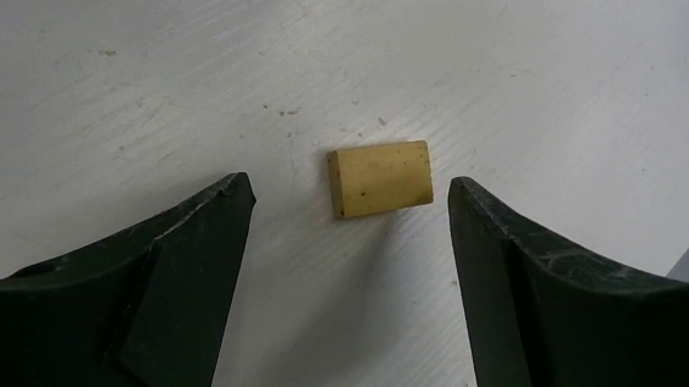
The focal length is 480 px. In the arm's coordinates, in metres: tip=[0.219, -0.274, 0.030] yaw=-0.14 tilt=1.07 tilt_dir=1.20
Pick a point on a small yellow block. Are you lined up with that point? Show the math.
Small yellow block: pixel (380, 178)
Spot straight below the gripper: (344, 187)
Offset right in the image ≈ 0.012 m
Offset up in the image ≈ 0.003 m
Image right, in the arm's axes = (cos(yaw), sin(yaw)) = (cos(-0.14), sin(-0.14)) = (0.990, -0.140)
Image up, in the arm's axes = (-sin(yaw), cos(yaw)) = (0.140, 0.990)
Move = offset right × image right + offset up × image up = 0.012 × (0.990, -0.140) + 0.003 × (0.140, 0.990) = (0.012, 0.001) m
New position = tip + move = (0.219, -0.274) + (0.012, 0.001) = (0.231, -0.273) m
Length of the move = √(0.012² + 0.001²) = 0.012 m
Lined up (within 0.02 m)? 0.012 < 0.02, so yes
